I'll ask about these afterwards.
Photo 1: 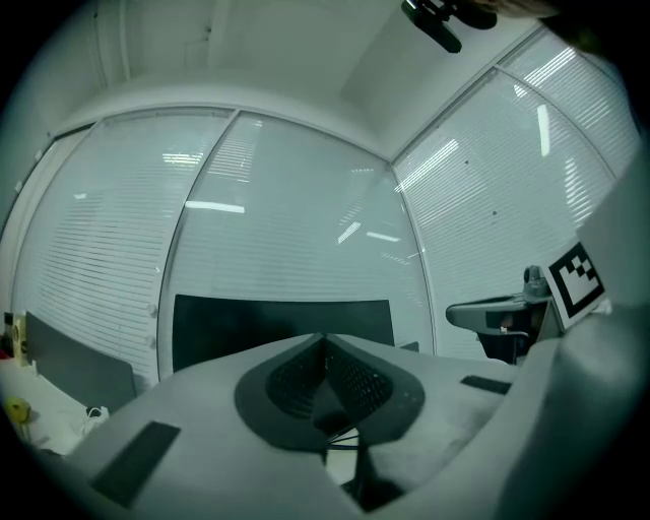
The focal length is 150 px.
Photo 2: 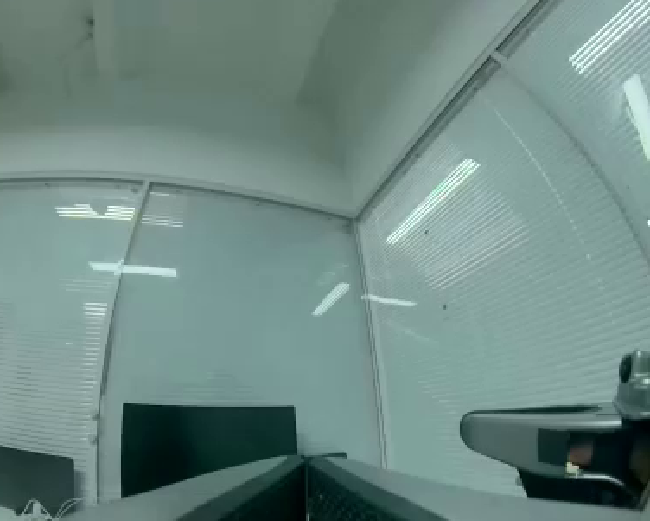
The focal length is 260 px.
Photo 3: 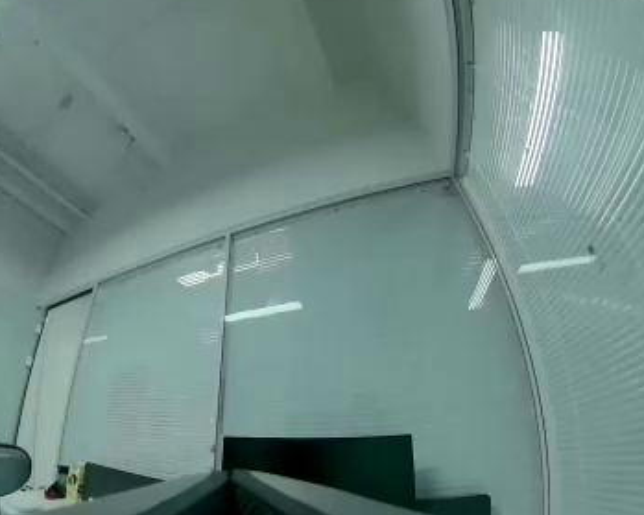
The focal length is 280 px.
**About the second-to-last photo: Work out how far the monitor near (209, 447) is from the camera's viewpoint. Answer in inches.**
Roughly 25.0 in.

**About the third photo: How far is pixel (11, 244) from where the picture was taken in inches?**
Roughly 72.2 in.

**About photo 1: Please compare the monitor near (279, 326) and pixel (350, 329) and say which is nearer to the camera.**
The monitor near (279, 326).

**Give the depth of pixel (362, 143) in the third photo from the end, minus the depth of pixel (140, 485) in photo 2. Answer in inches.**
22.7 in.

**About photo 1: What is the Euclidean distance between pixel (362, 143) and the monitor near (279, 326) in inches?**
Roughly 53.4 in.

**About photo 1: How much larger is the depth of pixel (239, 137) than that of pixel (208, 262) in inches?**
Roughly 7.6 in.

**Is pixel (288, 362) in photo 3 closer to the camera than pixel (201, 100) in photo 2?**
Yes.

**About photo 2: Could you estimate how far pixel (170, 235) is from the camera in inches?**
Roughly 46.4 in.

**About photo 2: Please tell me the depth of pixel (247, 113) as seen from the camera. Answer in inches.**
Roughly 75.7 in.

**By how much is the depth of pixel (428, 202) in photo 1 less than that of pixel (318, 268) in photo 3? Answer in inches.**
18.9 in.

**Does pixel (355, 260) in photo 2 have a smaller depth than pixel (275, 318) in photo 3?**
No.

